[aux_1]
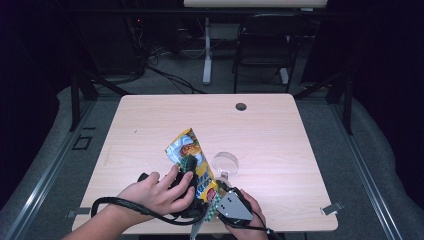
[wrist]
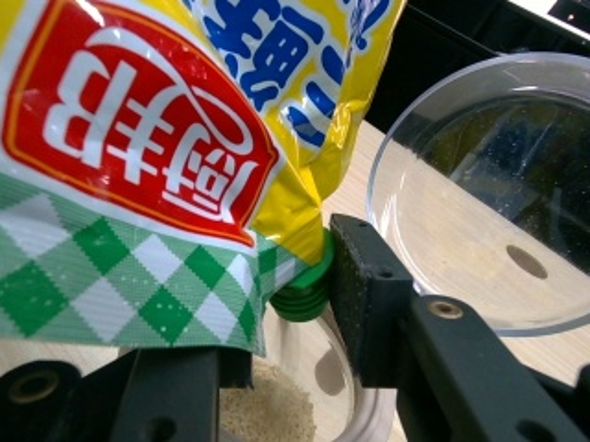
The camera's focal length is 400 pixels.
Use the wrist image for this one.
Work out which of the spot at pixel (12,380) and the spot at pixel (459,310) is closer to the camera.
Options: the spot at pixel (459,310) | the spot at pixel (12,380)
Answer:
the spot at pixel (12,380)
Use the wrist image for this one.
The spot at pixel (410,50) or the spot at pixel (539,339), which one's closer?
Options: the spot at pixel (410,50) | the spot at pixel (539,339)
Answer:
the spot at pixel (539,339)
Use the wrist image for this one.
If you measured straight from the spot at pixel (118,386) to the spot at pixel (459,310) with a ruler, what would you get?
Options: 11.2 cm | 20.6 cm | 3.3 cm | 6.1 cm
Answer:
6.1 cm
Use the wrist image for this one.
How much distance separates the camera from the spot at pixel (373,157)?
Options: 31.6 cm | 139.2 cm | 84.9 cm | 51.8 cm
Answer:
51.8 cm
